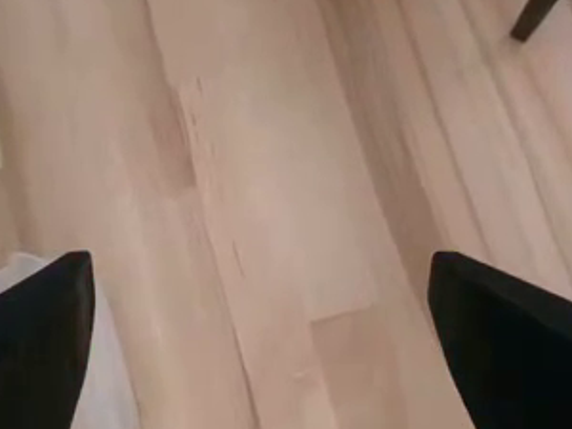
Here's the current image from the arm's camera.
Work out how far pixel (71, 220) is from pixel (540, 296).
(A) 15 inches
(B) 6 inches
(C) 24 inches
(D) 10 inches
A
Quick one: depth of pixel (94, 241)?
(A) 17 inches
(B) 8 inches
A
Check which of pixel (540, 296) and pixel (201, 279) is farther from the camera.
(A) pixel (201, 279)
(B) pixel (540, 296)
A
Where along the depth axis is pixel (170, 102), counting from the camera?
(A) 8 inches
(B) 17 inches
B
Between pixel (170, 102) and pixel (201, 279), what's the distance?
(A) 10 inches
(B) 5 inches
B
What's the depth of pixel (218, 8) in this frame?
(A) 35 inches
(B) 17 inches
B
What is the distance between pixel (4, 210) and pixel (94, 241), measured point to point?
(A) 5 inches
(B) 3 inches
B
